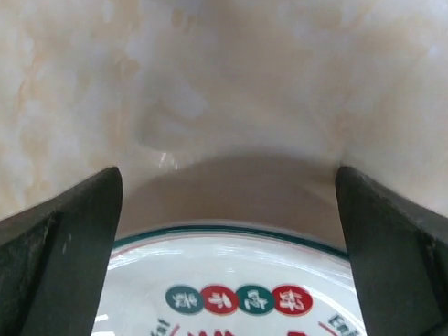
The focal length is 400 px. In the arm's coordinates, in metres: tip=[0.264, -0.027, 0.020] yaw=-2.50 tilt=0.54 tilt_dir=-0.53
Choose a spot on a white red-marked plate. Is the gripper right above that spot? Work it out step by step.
White red-marked plate: pixel (211, 280)
Spot straight below the gripper: (234, 163)
Error right in the picture ≈ -0.008 m
Error up in the picture ≈ -0.051 m
Picture right, in the arm's axes = (cos(yaw), sin(yaw)) = (cos(-2.50), sin(-2.50)) = (-0.801, -0.598)
Picture up, in the arm's axes = (-sin(yaw), cos(yaw)) = (0.598, -0.801)
Move = error right · picture right + error up · picture up = -0.008 · (-0.801, -0.598) + (-0.051) · (0.598, -0.801) = (-0.024, 0.046) m
Goal = tip + move = (0.264, -0.027) + (-0.024, 0.046) = (0.240, 0.019) m
Length of the move = √((-0.024)² + 0.046²) = 0.052 m
Lined up (within 0.02 m)? 0.052 ≥ 0.02, so no
